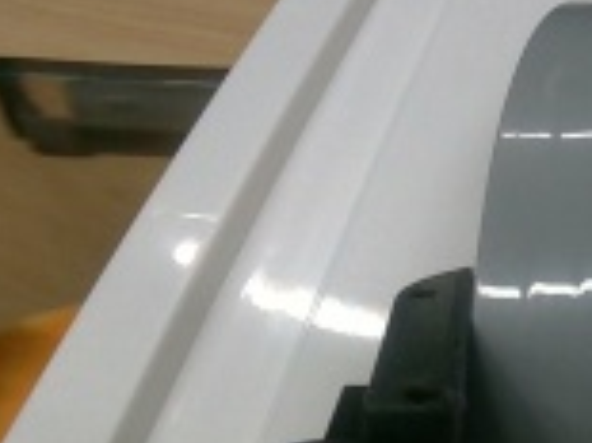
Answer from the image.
Nearer to camera: point [261, 242], or point [559, 330]? Use a full sentence. Comparing point [261, 242] and point [559, 330], the smaller distance from the camera belongs to point [559, 330].
how far point [261, 242] from point [135, 13]
In millimetres, please. Use a full sentence. Point [261, 242] and point [135, 13] are 423 mm apart.
Point [322, 89] to point [196, 59], how far in millimetres? Use a full sentence. Measured point to point, point [322, 89] and point [196, 59] are 325 mm apart.
How far apart, point to point, are point [429, 108] and point [326, 63] in millimetres? Use a full sentence. Measured point to point, point [429, 108] and point [326, 63] are 27 mm apart.
What distance is point [326, 63] from the camera at in millimetres? Use a full sentence. Relative to the camera, point [326, 63] sits at a depth of 195 mm.
point [429, 108] further than 300 mm from cam
True or false? False.
Guess how far point [135, 13] is from the lens. In millimetres, please. Use a full sentence. Looking through the camera, point [135, 13] is about 561 mm away.
Which is the far one, point [322, 89] or point [196, 59]? Use a full sentence. In terms of distance to the camera, between point [322, 89] and point [196, 59] the larger belongs to point [196, 59].
